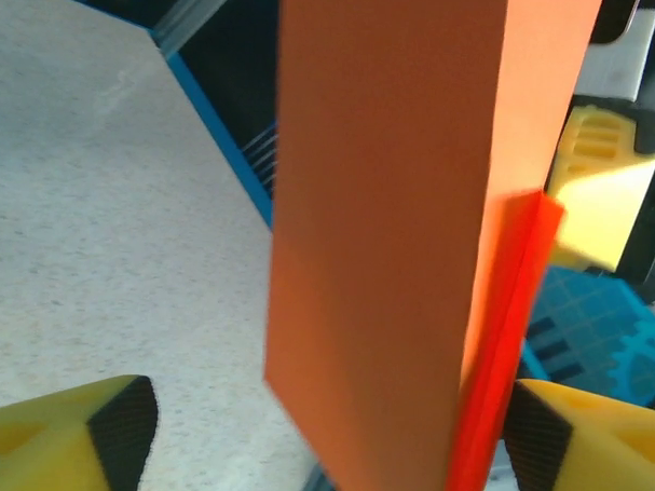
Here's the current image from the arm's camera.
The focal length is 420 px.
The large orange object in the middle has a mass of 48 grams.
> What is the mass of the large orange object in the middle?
Its mass is 48 grams.
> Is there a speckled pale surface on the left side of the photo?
Yes, a speckled pale surface fills much of the left side.
> Please compute the straight-line distance between the surface at (x=519, y=242) and the surface at (x=601, y=451). (Unit: centimetres)
3.6
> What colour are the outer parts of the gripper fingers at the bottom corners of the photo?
They are yellow.
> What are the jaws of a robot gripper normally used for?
They are normally used for grasping and holding objects.
> Between the surface at (x=17, y=163) and the spot at pixel (x=389, y=190), which is at greater depth?
surface at (x=17, y=163)
